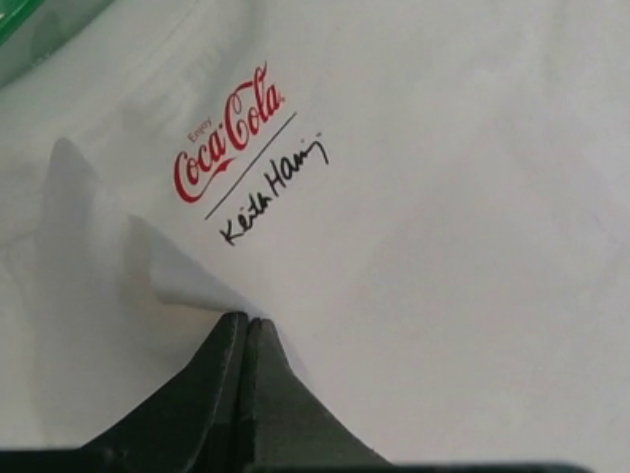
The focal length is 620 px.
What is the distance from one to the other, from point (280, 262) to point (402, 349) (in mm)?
79

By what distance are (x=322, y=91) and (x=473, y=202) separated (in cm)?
9.7

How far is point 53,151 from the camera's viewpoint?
0.761ft

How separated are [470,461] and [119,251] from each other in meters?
0.227

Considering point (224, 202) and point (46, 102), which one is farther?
point (224, 202)

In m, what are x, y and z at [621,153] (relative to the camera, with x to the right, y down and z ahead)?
(0.169, -0.046, 0.348)

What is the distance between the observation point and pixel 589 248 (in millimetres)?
348

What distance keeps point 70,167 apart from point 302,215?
100 millimetres

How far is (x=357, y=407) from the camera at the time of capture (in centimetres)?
30.1

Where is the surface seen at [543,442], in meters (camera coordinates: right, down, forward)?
(0.128, 0.115, 0.353)

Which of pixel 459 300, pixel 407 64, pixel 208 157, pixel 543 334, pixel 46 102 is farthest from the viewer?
pixel 543 334

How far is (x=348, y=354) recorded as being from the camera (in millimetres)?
294

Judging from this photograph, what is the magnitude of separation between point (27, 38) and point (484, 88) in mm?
208

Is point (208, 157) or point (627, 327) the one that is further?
point (627, 327)

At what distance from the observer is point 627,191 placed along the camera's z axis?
0.353 meters

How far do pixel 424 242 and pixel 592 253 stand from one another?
0.362ft

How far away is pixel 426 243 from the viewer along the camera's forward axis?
0.304 meters

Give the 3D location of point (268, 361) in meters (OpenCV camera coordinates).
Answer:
(-0.008, 0.022, 0.111)

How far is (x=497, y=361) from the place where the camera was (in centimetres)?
33.2

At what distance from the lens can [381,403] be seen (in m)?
0.306

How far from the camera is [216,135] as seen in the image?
253 millimetres

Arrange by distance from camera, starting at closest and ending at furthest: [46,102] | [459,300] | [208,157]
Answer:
[46,102]
[208,157]
[459,300]

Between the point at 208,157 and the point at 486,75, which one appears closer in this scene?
the point at 208,157
